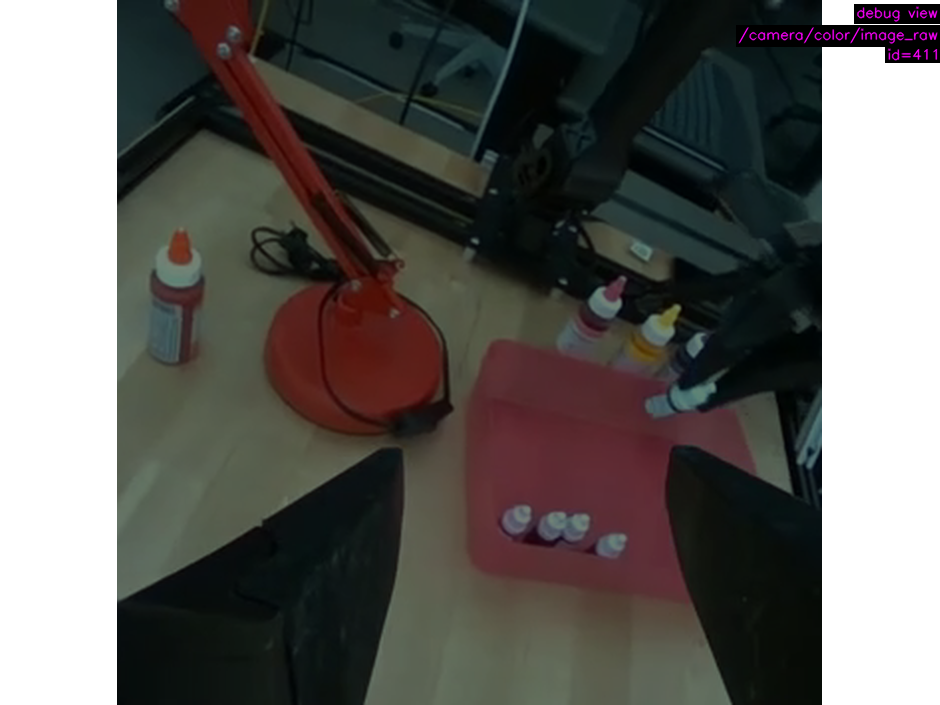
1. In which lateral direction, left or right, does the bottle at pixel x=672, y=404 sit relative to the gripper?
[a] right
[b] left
a
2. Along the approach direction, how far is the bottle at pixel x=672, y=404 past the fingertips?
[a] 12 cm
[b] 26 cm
b
